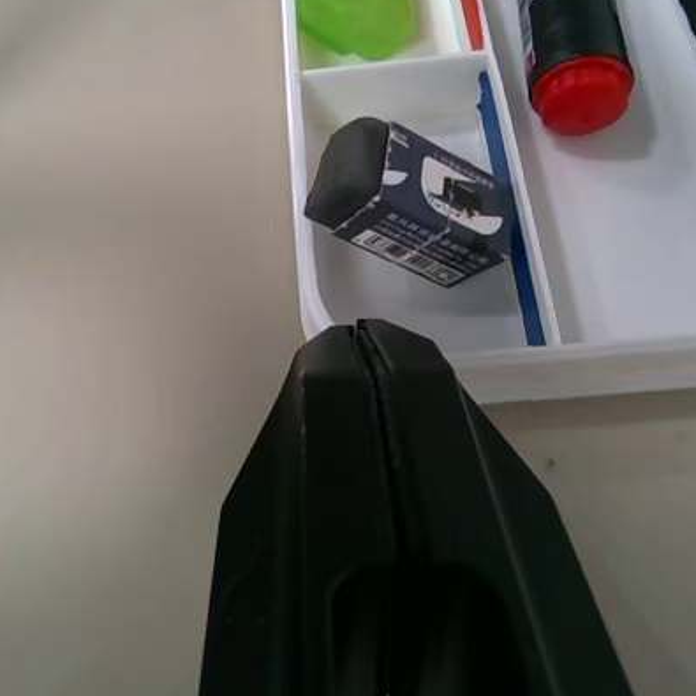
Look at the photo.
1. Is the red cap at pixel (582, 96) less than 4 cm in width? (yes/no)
Yes.
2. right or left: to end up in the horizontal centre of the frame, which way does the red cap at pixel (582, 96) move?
Left.
